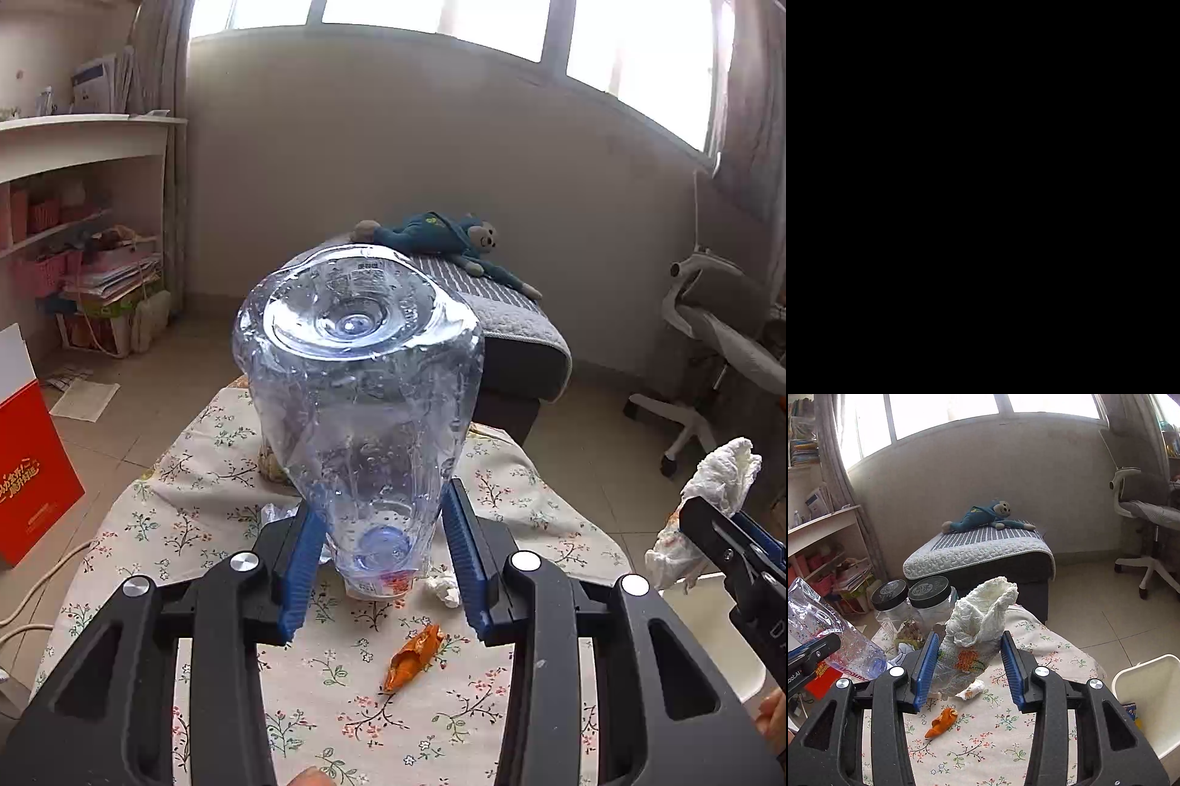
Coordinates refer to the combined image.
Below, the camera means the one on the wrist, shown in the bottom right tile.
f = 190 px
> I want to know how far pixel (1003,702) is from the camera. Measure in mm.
Roughly 290 millimeters from the viewpoint.
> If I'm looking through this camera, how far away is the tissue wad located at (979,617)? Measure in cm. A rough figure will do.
It's roughly 11 centimeters from the lens.
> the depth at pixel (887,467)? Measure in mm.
That's 955 millimeters.
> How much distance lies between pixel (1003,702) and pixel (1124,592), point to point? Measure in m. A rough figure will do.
approx 0.98 meters
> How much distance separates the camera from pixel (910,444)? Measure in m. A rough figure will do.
Looks like 0.88 meters.
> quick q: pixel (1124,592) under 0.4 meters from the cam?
No.
